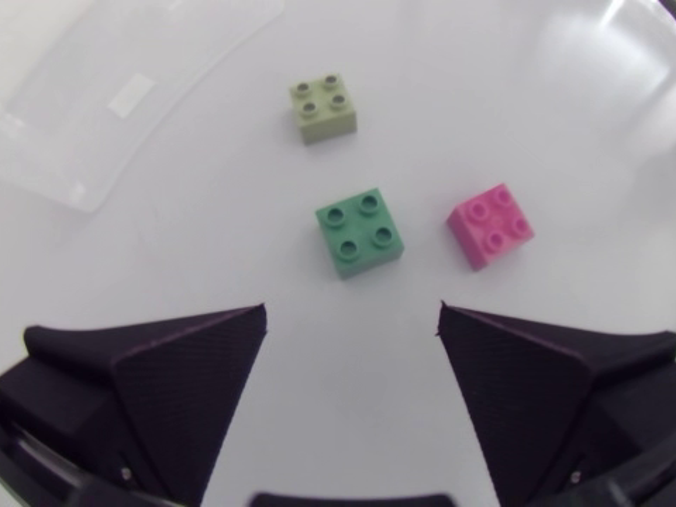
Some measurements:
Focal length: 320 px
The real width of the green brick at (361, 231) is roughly 3.1 centimeters.
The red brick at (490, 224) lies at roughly 14.0 centimeters from the camera.
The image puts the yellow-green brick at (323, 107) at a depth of 16.2 centimeters.
